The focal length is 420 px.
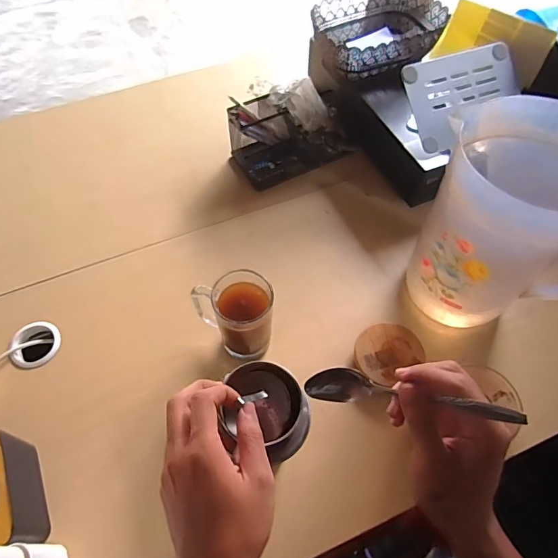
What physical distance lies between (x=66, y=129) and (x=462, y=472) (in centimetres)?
80.5

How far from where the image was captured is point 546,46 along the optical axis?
65.2cm

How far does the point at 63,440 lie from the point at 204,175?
0.466 meters

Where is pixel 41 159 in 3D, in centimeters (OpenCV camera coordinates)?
(-41.4, -20.5, 74.0)

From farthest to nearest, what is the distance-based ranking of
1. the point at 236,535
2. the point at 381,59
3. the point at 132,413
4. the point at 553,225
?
the point at 381,59, the point at 132,413, the point at 553,225, the point at 236,535

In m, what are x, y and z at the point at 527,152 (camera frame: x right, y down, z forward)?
(0.278, -0.140, 0.491)

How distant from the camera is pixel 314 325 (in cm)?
58.3

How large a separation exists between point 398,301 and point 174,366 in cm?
32.6

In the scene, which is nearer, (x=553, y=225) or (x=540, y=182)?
(x=553, y=225)

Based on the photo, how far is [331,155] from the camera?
75.3 cm

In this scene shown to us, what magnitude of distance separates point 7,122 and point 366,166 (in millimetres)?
648

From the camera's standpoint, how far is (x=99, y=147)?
0.757 m

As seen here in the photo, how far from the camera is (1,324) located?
58.0 centimetres

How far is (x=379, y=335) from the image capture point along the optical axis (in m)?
0.555

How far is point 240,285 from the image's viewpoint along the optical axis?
1.621 ft

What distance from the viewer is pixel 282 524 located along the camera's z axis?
457mm

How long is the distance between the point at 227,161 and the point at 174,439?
21.66 inches

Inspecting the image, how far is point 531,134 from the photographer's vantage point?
482 mm

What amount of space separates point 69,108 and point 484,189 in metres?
0.745

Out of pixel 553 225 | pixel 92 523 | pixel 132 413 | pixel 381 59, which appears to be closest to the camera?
pixel 553 225

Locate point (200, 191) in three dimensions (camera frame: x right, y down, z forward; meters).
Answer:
(-0.135, -0.146, 0.723)

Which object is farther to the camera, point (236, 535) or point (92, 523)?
point (92, 523)

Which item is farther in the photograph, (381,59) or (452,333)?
(381,59)
